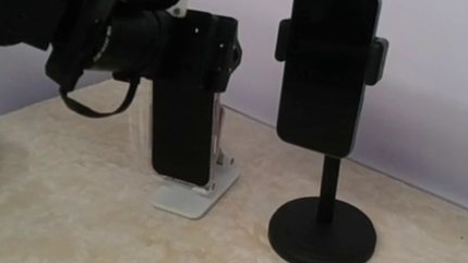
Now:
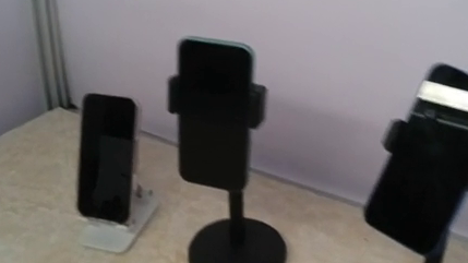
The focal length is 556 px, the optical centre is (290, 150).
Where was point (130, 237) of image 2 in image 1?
[206, 203]
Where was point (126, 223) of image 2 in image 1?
[205, 186]
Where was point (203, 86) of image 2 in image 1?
[320, 32]
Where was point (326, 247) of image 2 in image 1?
[419, 239]
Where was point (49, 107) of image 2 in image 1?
hidden
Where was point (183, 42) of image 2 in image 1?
out of view
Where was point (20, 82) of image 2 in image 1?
hidden
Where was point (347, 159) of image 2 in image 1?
[446, 151]
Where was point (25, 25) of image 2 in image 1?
out of view
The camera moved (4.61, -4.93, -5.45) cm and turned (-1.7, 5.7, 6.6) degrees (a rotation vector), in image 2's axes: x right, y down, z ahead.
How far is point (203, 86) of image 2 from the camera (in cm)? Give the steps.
In image 1: (320, 32)
Lens distortion: small
Without the rotation = (320, 32) rotated by (1.7, -5.7, -6.6) degrees = (250, 15)
Parallax in y = 15 − 86 = -71 px
Pixels from centre = 15 − 150 = -135 px
Depth = (focal length × move down − pixels from centre × move ahead) / parallax = (556 × (-4.93) − (-135) × (-5.45)) / (-71) = (-2741.08 − 735.75) / (-71) = -3476.83 / (-71) = 49.0 cm
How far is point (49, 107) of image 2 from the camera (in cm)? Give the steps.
In image 1: hidden, so can't triangulate
Depth ≈ 99.3 cm
